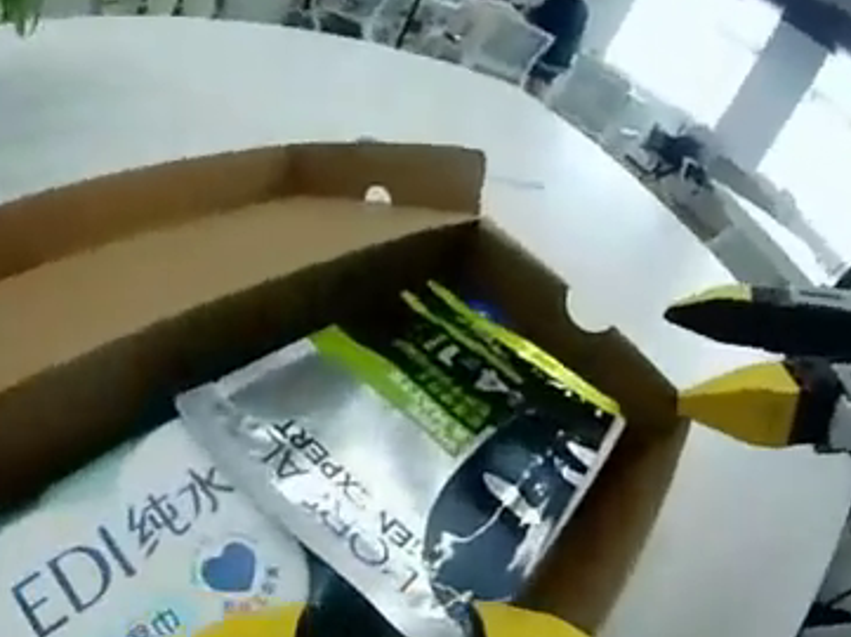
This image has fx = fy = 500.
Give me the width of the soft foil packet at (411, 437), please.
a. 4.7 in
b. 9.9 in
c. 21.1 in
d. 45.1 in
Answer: a. 4.7 in
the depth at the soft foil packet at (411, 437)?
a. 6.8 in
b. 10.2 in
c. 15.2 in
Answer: a. 6.8 in
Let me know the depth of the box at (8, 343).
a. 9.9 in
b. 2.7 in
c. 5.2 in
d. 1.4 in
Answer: c. 5.2 in
